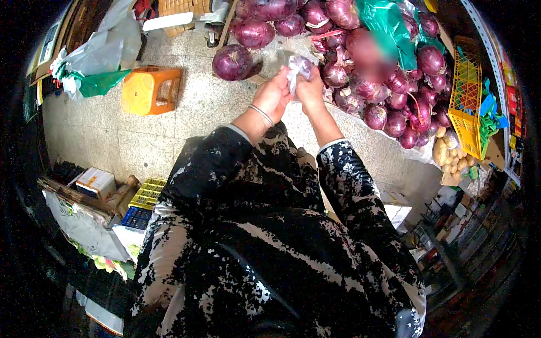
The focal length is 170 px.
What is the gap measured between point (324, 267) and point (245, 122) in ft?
0.799

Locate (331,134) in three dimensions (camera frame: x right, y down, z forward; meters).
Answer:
(0.120, -0.084, 0.327)

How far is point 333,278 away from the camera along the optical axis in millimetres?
144

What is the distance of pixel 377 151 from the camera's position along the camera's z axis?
1359mm

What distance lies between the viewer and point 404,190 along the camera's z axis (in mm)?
1694

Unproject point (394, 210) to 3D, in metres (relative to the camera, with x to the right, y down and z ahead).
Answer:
(1.234, 0.338, 1.402)

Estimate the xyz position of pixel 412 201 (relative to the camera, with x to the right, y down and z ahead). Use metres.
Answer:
(1.953, 0.347, 1.805)

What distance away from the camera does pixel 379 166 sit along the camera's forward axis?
1454 millimetres

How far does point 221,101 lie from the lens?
3.354ft

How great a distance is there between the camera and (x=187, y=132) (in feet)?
3.585

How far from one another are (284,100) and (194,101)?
918mm

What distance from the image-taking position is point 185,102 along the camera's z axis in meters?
0.995

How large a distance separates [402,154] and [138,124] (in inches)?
71.23

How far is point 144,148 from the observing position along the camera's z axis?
112.5cm

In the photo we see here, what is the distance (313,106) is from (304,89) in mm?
39

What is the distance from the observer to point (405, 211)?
1.446m
